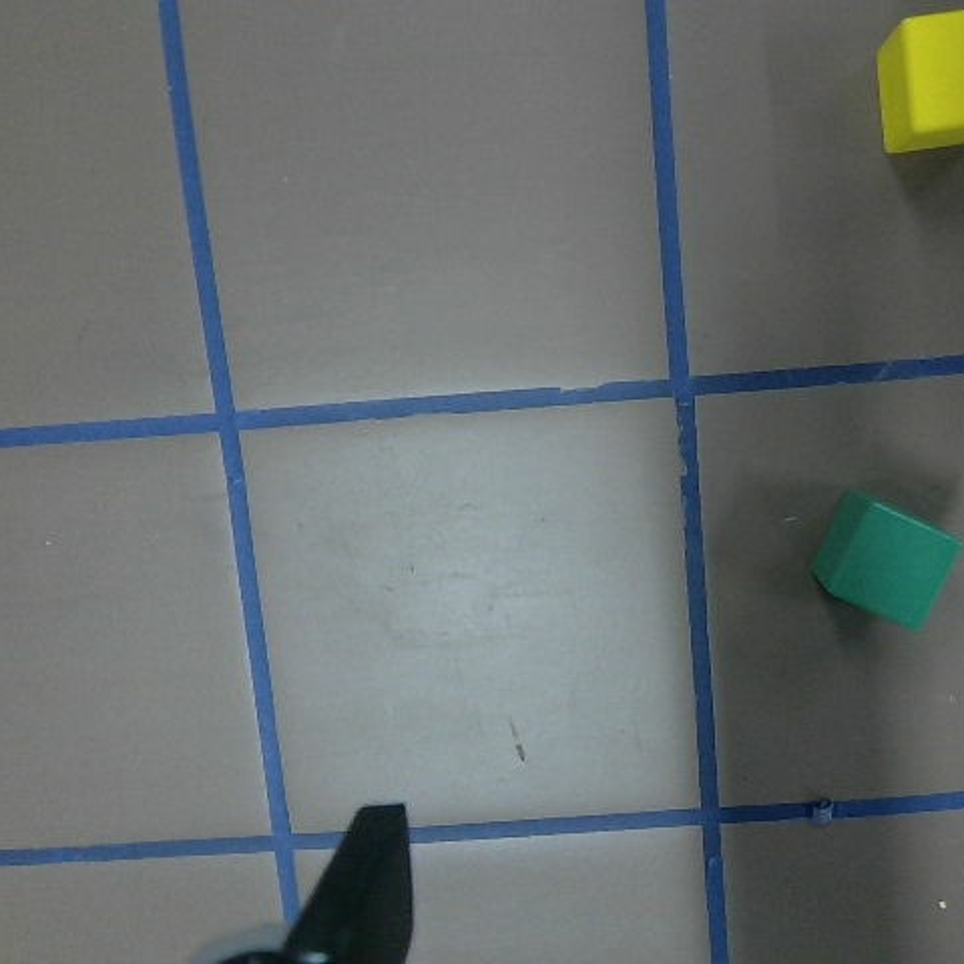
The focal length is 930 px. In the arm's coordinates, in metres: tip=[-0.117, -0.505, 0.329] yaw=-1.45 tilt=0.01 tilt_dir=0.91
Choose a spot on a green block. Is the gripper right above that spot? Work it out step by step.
Green block: pixel (888, 559)
Going straight down, the gripper lands at: (648, 527)
Offset right in the image ≈ 0.114 m
Offset up in the image ≈ -0.010 m
Image right, in the arm's axes = (cos(yaw), sin(yaw)) = (cos(-1.45), sin(-1.45)) = (0.121, -0.993)
Image up, in the arm's axes = (-sin(yaw), cos(yaw)) = (0.993, 0.121)
Move = offset right · image right + offset up · image up = 0.114 · (0.121, -0.993) + (-0.010) · (0.993, 0.121) = (0.004, -0.114) m
New position = tip + move = (-0.117, -0.505) + (0.004, -0.114) = (-0.113, -0.619) m
Distance to move = √(0.004² + (-0.114)²) = 0.114 m
Lined up (within 0.02 m)? 0.114 ≥ 0.02, so no
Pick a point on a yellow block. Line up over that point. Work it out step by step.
Yellow block: pixel (948, 75)
Going straight down, the gripper lands at: (648, 527)
Offset right in the image ≈ 0.135 m
Offset up in the image ≈ 0.209 m
Image right, in the arm's axes = (cos(yaw), sin(yaw)) = (cos(-1.45), sin(-1.45)) = (0.121, -0.993)
Image up, in the arm's axes = (-sin(yaw), cos(yaw)) = (0.993, 0.121)
Move = offset right · image right + offset up · image up = 0.135 · (0.121, -0.993) + 0.209 · (0.993, 0.121) = (0.224, -0.109) m
New position = tip + move = (-0.117, -0.505) + (0.224, -0.109) = (0.107, -0.614) m
Distance to move = √(0.224² + (-0.109)²) = 0.249 m
Lined up before moving (within 0.02 m)? 0.249 ≥ 0.02, so no
